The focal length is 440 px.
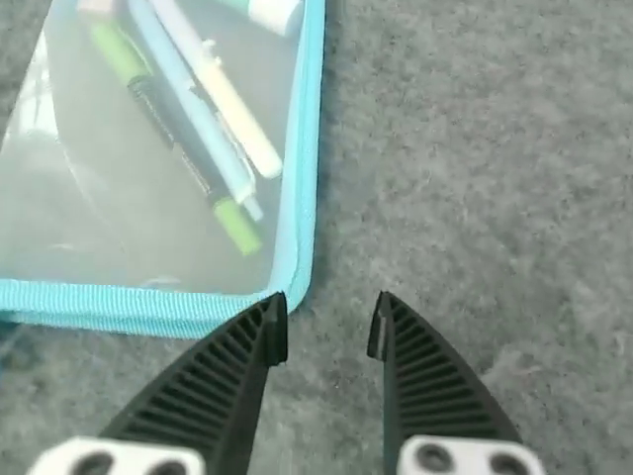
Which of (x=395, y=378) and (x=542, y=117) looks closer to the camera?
(x=395, y=378)

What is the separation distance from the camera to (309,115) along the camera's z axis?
0.682 ft

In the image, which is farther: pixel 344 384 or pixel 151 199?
pixel 151 199

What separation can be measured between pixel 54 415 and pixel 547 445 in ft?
0.614

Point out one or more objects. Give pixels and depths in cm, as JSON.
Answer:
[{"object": "stationery", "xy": [214, 110], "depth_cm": 21.7}]

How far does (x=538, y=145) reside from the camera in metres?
0.230

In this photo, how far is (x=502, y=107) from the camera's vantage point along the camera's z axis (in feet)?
0.777

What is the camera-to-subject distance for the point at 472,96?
0.778 feet

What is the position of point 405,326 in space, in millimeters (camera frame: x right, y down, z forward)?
(20, 23, 115)

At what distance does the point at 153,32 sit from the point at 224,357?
0.641 feet

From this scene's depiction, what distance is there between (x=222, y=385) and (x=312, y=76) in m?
0.165

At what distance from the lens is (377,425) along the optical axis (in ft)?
0.564

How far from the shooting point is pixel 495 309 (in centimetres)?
19.4

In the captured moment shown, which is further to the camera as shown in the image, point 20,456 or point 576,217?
point 576,217

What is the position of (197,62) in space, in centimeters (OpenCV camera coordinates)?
(-6.5, -8.8, 22.6)

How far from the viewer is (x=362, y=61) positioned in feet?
0.782

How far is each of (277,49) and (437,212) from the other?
12.0cm

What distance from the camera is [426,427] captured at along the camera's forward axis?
84mm
